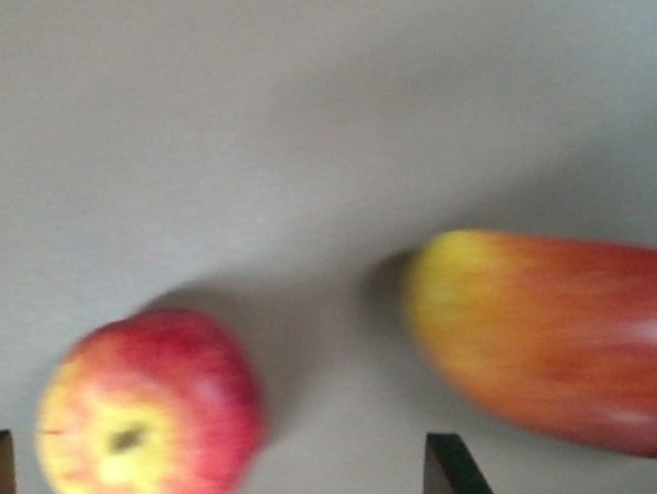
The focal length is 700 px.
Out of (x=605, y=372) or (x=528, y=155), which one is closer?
(x=605, y=372)

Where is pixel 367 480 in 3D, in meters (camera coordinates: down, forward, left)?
(0.088, 0.270, -0.014)

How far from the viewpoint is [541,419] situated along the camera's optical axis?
0.221m

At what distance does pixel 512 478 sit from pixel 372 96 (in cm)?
15.1

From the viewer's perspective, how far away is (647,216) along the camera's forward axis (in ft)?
0.856

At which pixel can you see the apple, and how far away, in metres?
(155, 424), 0.207 metres

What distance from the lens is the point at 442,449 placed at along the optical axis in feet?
0.480

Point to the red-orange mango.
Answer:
(605, 344)

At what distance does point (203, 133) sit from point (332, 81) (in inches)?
2.08

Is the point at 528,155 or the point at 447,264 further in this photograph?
the point at 528,155

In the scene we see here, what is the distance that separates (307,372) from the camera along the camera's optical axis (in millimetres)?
268

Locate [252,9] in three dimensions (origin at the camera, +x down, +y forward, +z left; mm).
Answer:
(-90, 258, 29)

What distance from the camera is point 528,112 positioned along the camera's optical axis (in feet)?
0.850

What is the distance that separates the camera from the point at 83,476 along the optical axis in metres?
0.207

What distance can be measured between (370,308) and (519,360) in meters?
0.067

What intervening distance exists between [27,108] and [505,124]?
18.4 cm

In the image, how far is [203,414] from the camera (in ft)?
0.686

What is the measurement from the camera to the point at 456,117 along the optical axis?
26.0 centimetres
